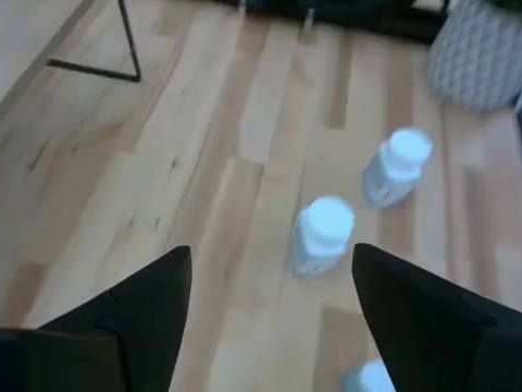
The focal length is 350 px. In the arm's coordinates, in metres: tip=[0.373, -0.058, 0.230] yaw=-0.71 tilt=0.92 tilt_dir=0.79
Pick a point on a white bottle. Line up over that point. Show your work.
White bottle: pixel (392, 174)
Where the gripper would land: (228, 367)
Gap right in the picture ≈ 0.156 m
Gap up in the picture ≈ 0.168 m
Picture right, in the arm's axes = (cos(yaw), sin(yaw)) = (cos(-0.71), sin(-0.71)) = (0.758, -0.652)
Picture up, in the arm's axes = (-sin(yaw), cos(yaw)) = (0.652, 0.758)
Move = gap right * picture right + gap up * picture up = 0.156 * (0.758, -0.652) + 0.168 * (0.652, 0.758) = (0.228, 0.026) m
New position = tip + move = (0.373, -0.058) + (0.228, 0.026) = (0.601, -0.032) m
Distance to move = sqrt(0.228^2 + 0.026^2) = 0.229 m
Lined up to begin with (within 0.02 m)? 0.229 >= 0.02, so no
